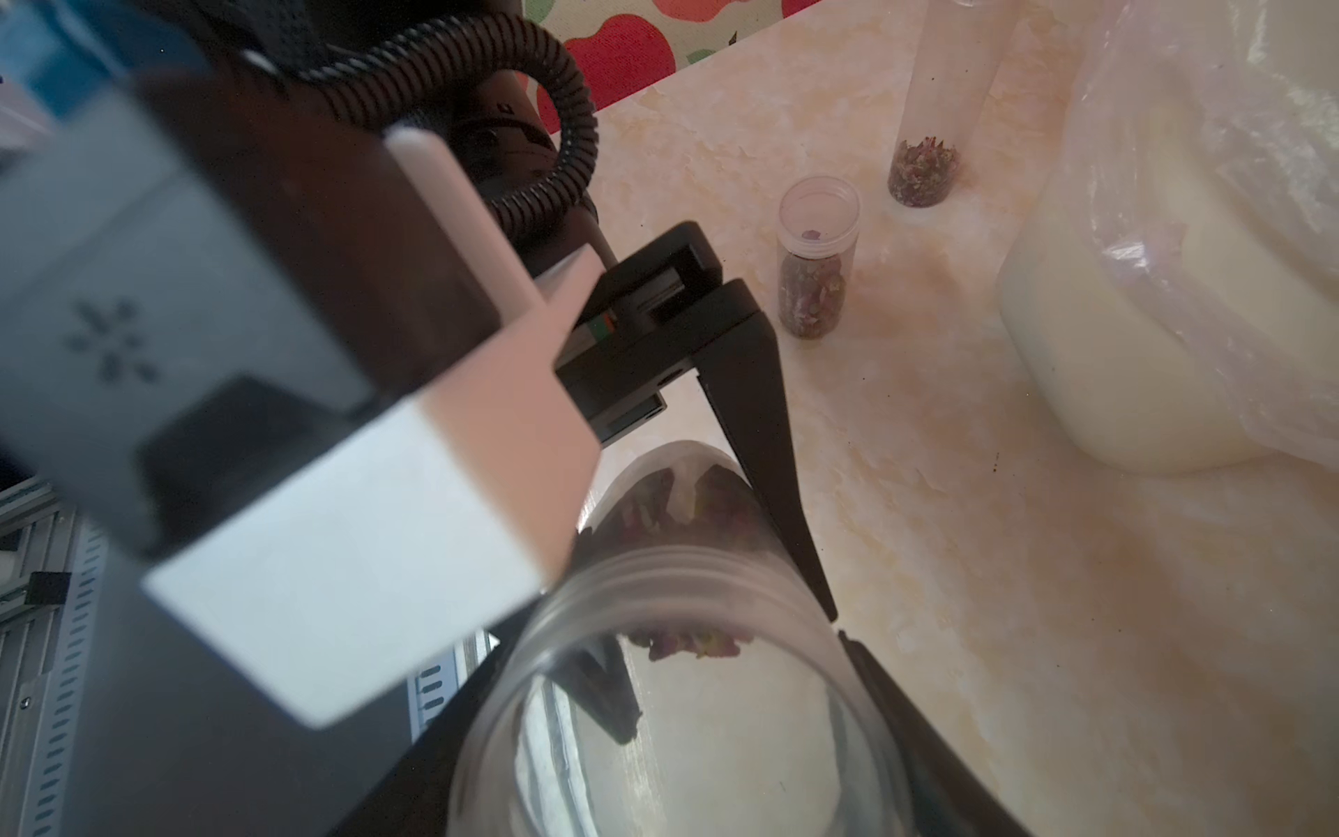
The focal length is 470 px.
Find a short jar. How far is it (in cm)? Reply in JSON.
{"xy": [817, 257], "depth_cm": 31.1}
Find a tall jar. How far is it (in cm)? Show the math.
Pixel: (928, 109)
Endpoints: (908, 89), (981, 107)
Span in pixels = √((981 − 908)² + (107 − 89)²) = 75 px
Actual span ≈ 5.4 cm
Distance = focal length × actual span / span in pixels = 470 × 5.4 / 75 = 33.8 cm
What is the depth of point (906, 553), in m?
0.332
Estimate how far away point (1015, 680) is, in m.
0.294
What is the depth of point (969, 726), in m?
0.291
